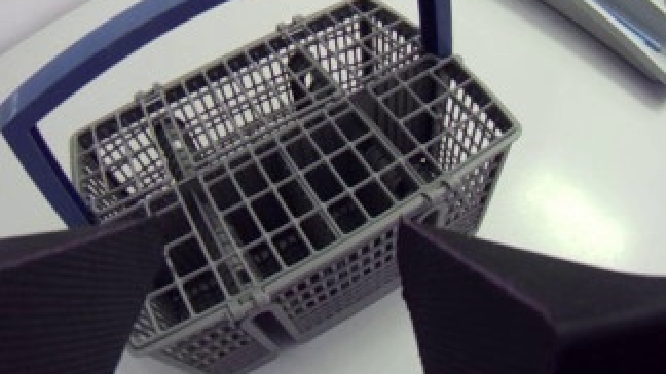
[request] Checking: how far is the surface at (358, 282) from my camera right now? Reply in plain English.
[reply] About 25.9 centimeters from the camera.
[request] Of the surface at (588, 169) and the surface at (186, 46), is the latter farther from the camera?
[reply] Yes
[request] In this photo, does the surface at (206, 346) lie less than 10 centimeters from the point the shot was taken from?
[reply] No
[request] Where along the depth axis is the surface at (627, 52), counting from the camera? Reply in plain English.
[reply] Its depth is about 37.8 centimeters.
